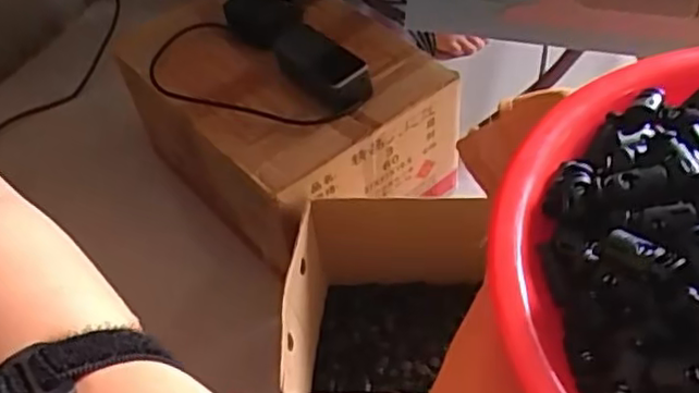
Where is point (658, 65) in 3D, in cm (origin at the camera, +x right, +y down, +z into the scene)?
(15.4, -6.5, 35.4)

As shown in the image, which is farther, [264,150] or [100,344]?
[264,150]

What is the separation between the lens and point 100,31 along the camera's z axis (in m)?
1.287

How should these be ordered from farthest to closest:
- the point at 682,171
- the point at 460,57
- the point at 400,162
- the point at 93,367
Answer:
the point at 460,57 > the point at 400,162 > the point at 682,171 > the point at 93,367

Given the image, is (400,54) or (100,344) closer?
(100,344)

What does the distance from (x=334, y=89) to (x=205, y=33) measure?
9.01 inches

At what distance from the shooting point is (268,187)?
75.6 centimetres

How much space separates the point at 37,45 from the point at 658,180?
1213 millimetres

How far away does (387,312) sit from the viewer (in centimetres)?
82.9

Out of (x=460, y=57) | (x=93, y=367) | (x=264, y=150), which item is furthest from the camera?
(x=460, y=57)

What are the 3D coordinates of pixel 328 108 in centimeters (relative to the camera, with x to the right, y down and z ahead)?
(-2.4, -10.1, 81.4)

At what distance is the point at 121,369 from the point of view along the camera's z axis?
234 millimetres

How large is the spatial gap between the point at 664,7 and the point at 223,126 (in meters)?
0.468

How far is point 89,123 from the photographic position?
1.143 m

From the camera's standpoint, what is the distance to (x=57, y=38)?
1.270 meters

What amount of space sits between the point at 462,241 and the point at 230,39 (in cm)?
39.3

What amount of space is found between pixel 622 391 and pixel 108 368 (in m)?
0.173

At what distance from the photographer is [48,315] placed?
0.250 meters

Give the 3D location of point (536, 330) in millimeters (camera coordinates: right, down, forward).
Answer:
(71, 51, 271)

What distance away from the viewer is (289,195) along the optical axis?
2.499ft

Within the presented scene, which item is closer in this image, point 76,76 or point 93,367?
point 93,367

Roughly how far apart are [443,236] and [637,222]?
53.5 centimetres

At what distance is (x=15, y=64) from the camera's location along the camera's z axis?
1.248 m
